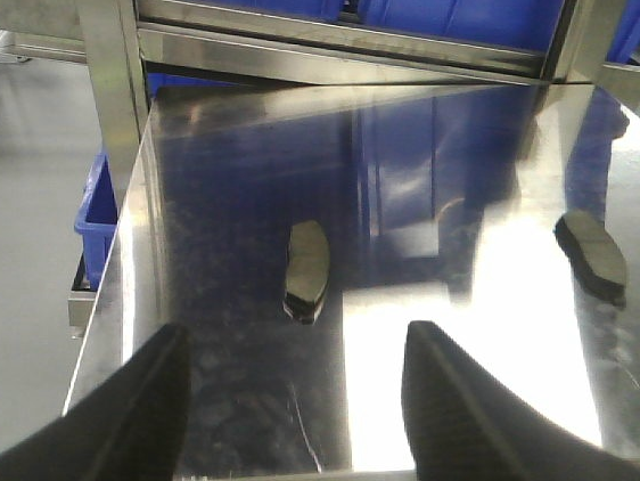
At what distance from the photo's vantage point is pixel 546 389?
1.249ft

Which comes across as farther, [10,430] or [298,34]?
[10,430]

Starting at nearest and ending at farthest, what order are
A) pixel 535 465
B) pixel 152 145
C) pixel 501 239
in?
pixel 535 465
pixel 501 239
pixel 152 145

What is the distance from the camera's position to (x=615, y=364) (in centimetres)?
40.2

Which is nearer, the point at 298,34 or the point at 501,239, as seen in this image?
the point at 501,239

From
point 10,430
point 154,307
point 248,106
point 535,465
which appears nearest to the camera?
point 535,465

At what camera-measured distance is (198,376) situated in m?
0.371

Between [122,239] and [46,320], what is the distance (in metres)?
1.155

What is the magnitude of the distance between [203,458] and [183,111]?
45.6cm

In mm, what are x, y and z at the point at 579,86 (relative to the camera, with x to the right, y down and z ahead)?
(366, -219, 807)

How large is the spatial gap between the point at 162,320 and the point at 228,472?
12.7 cm

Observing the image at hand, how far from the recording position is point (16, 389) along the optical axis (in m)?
1.307

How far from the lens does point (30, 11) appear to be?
68.2 cm

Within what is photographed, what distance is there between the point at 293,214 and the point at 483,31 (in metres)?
0.509

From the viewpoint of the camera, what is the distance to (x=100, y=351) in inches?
15.19

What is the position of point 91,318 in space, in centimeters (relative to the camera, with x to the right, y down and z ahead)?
(-16.3, 5.6, 40.1)

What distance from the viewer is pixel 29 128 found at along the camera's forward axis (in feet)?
7.312

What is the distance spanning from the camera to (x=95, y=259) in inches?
38.60

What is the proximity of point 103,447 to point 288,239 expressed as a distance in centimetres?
41.7

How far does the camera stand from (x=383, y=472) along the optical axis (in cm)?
32.9

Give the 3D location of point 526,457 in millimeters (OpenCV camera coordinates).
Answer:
(26, 27, 73)

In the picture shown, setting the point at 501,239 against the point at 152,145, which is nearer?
the point at 501,239

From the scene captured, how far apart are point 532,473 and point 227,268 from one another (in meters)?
0.397
